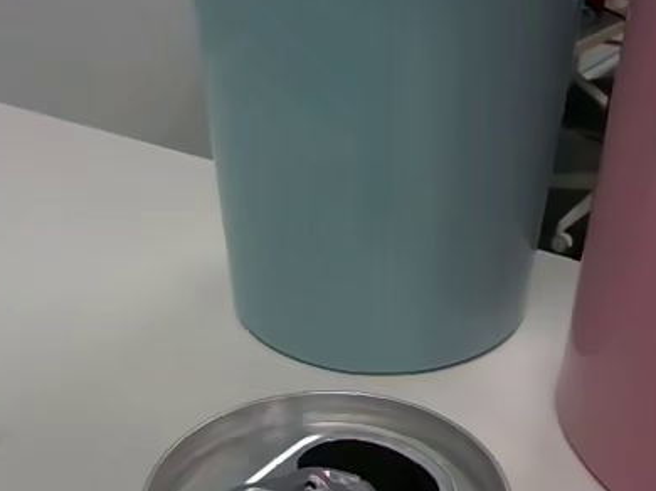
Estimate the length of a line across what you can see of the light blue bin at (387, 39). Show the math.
Physical size ≈ 13.3 cm
Edge pixels: (207, 81), (566, 81)
Size in the image = 566 - 207 = 359 px
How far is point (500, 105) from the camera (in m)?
0.225
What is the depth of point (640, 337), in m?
0.196
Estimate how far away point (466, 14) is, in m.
0.203
